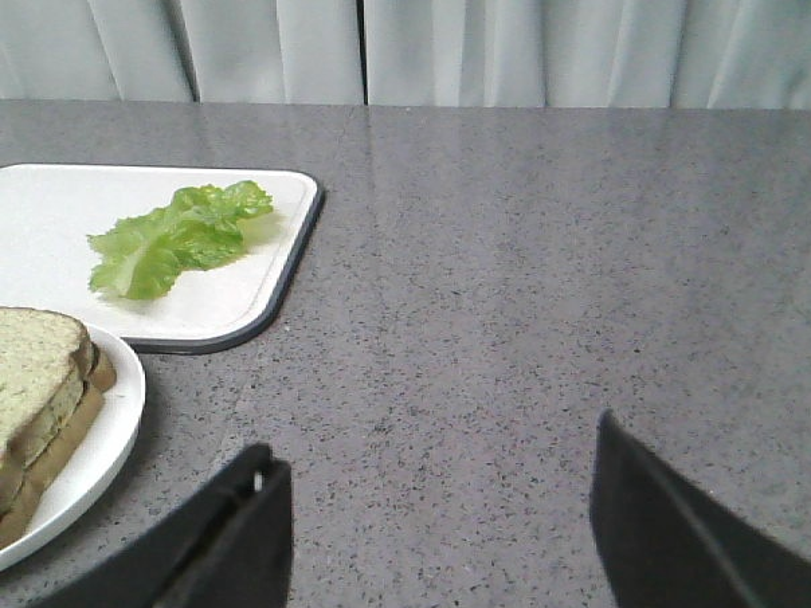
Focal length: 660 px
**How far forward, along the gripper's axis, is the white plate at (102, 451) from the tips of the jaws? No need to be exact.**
196 mm

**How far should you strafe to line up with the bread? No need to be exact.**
left by 193 mm

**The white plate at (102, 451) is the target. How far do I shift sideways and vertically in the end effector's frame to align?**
left by 171 mm / down by 120 mm

